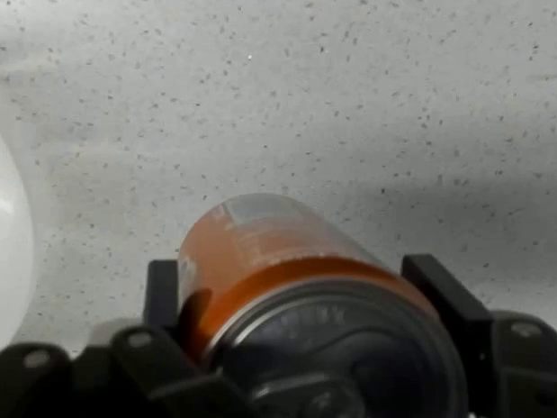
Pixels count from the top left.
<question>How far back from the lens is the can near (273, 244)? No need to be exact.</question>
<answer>Around 152 mm</answer>
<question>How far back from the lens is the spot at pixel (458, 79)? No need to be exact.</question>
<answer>Around 361 mm</answer>
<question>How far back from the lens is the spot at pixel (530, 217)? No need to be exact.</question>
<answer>Around 388 mm</answer>
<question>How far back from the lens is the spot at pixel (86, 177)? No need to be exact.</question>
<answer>Around 363 mm</answer>
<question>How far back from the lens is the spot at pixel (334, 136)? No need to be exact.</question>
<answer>Around 366 mm</answer>
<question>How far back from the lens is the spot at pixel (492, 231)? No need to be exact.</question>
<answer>Around 390 mm</answer>
